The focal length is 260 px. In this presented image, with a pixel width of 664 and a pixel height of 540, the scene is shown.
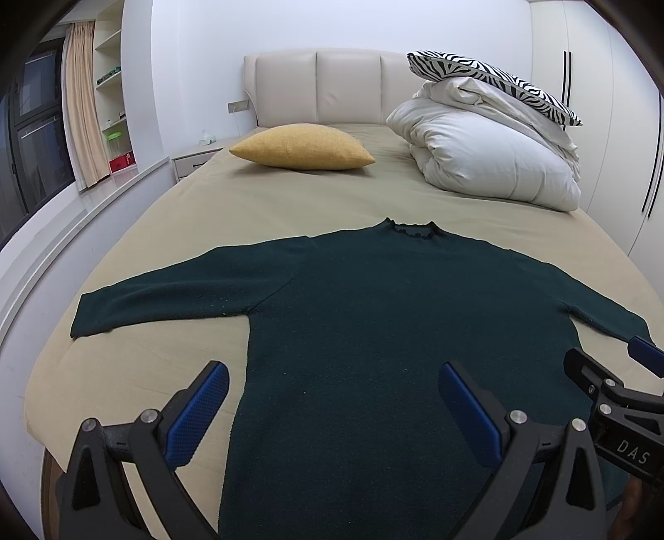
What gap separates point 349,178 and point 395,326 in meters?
0.526

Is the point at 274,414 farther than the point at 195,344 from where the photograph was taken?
No

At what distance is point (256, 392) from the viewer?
223 millimetres

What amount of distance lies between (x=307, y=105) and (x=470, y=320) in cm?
178.9

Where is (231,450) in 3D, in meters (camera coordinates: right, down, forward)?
(-0.091, 0.149, 0.183)

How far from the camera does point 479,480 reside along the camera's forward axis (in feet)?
0.506

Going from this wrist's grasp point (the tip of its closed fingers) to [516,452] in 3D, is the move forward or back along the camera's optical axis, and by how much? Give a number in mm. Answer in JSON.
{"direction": "back", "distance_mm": 81}

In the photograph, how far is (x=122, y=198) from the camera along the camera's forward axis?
1.049m

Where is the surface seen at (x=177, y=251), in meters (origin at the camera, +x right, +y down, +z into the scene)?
(-0.295, -0.066, 0.419)

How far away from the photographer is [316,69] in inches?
50.38

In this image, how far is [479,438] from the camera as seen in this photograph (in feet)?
0.223

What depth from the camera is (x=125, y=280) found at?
1.168ft

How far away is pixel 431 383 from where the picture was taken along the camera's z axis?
22.7cm

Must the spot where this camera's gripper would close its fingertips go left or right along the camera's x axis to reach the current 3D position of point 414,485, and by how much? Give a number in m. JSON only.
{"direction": "right", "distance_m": 0.072}

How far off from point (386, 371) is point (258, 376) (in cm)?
12.7

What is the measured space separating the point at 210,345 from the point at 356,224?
0.338m

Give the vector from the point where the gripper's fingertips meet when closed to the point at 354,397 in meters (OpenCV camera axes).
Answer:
(0.022, 0.068, 0.086)

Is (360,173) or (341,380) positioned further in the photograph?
(360,173)

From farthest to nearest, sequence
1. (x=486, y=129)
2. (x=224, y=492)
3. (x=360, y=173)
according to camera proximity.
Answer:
(x=360, y=173) → (x=486, y=129) → (x=224, y=492)

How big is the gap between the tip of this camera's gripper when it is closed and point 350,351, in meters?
0.129

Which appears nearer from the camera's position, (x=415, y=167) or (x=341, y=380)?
(x=341, y=380)

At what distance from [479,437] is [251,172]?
853 millimetres

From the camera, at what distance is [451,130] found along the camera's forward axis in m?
0.529

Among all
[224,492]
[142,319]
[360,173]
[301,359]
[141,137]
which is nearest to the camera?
[224,492]

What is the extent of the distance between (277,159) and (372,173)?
0.958 feet

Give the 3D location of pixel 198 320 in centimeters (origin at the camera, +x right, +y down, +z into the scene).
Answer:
(-17.7, 4.6, 30.5)

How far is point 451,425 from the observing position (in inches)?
7.72
